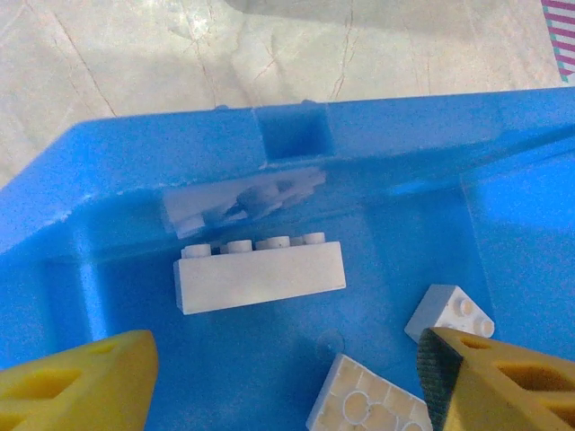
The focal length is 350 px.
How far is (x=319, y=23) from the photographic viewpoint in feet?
0.648

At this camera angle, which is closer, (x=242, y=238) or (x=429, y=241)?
(x=242, y=238)

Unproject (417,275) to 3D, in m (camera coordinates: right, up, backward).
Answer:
(0.074, -0.032, -0.195)

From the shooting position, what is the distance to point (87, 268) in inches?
5.32

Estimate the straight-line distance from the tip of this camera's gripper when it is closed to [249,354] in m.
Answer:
0.070

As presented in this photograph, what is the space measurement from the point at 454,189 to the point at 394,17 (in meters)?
0.113

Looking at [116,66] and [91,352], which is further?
[116,66]

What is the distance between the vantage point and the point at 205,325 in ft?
0.496

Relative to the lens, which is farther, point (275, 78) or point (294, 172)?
point (275, 78)

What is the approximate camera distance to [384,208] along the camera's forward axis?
0.193 meters

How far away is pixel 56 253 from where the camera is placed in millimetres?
88

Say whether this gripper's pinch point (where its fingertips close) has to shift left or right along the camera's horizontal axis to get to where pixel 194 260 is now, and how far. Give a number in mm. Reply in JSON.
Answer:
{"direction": "left", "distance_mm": 32}

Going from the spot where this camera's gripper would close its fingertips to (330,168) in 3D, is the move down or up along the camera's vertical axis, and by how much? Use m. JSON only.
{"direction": "up", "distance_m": 0.044}

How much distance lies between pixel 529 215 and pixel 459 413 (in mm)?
144

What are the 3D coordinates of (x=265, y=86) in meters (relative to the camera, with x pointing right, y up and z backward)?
(-0.009, 0.067, -0.181)

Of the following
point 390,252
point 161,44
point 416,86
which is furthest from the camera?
point 416,86

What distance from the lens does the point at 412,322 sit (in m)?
0.185

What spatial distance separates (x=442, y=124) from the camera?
6.8 centimetres

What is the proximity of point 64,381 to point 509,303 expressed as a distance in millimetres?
216

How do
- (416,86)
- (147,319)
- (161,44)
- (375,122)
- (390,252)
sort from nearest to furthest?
1. (375,122)
2. (147,319)
3. (161,44)
4. (390,252)
5. (416,86)

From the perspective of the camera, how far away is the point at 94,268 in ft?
0.451

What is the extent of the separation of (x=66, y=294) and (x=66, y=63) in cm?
10.3

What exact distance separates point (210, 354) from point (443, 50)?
22.8cm

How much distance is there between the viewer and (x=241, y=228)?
0.517 feet

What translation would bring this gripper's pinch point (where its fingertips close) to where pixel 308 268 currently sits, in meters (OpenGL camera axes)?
(0.008, 0.015, -0.040)

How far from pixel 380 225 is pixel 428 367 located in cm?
10.8

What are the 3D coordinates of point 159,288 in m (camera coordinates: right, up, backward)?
(-0.051, -0.030, -0.146)
